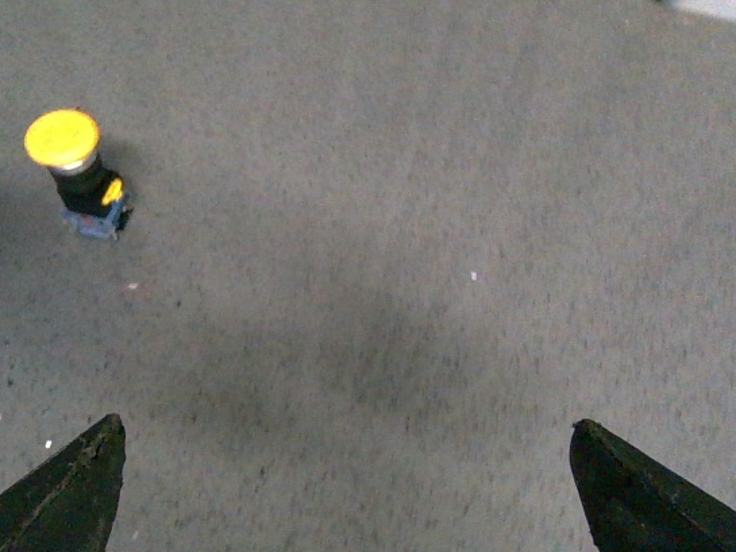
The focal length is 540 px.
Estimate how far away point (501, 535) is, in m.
0.254
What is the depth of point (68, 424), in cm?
27.3
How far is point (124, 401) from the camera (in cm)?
28.0
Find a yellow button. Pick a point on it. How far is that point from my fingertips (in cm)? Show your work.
Where the fingertips would meet: pixel (346, 433), depth ≈ 10.0 cm
Yellow button: pixel (62, 138), depth ≈ 27.6 cm
Forward = object depth - fingertip depth = 27.6 - 10.0 = 17.6 cm
Right of the fingertips ≈ -13.3 cm
Down from the fingertips ≈ -11.3 cm
Distance = √(forward² + right² + down²) = √(17.6² + (-13.3)² + (-11.3)²) = 24.8 cm
